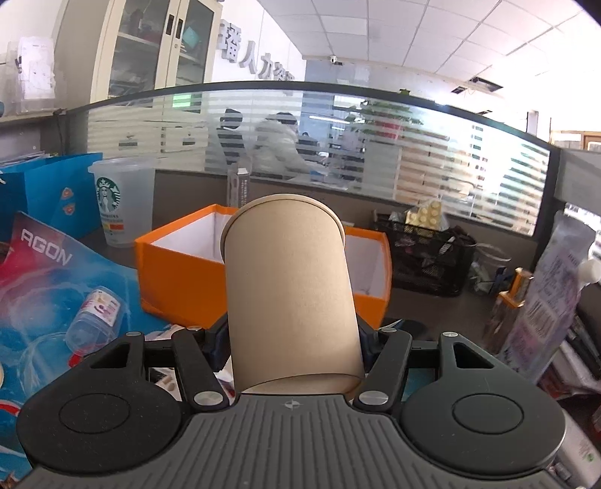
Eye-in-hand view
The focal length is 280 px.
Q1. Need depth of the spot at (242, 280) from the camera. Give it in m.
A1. 0.111 m.

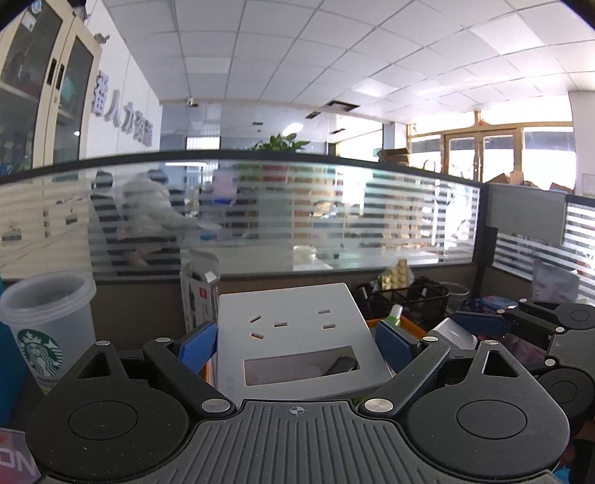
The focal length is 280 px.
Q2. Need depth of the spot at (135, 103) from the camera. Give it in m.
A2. 2.552 m.

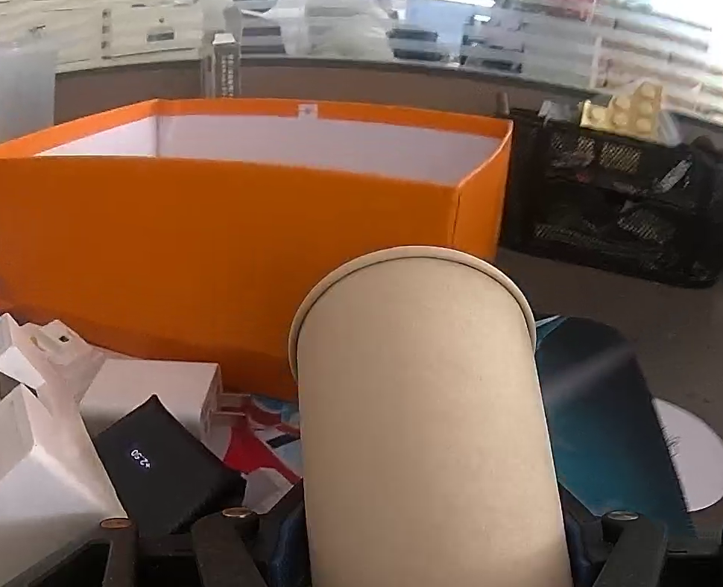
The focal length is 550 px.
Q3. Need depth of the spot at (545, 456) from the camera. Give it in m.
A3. 0.104 m.

